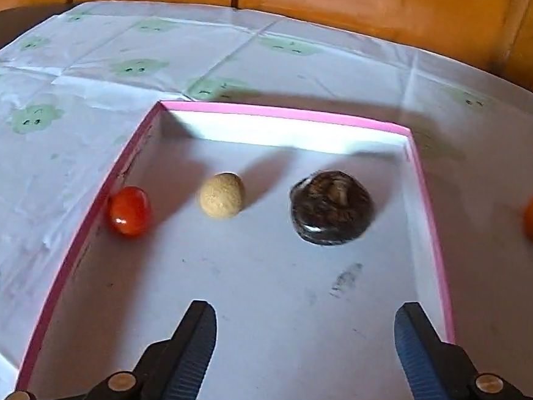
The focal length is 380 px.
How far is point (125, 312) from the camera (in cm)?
17.3
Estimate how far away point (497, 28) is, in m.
0.398
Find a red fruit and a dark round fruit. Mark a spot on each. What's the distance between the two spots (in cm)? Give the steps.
Red fruit: at (128, 211), depth ~ 19.1 cm
Dark round fruit: at (332, 208), depth ~ 20.4 cm
Gap in the image plane ~ 11.2 cm
Depth gap = 20.4 - 19.1 = 1.3 cm
Distance = sqrt(gap in the image plane**2 + depth gap**2) = sqrt(11.2**2 + 1.3**2) = 11.3 cm
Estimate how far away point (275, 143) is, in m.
0.269
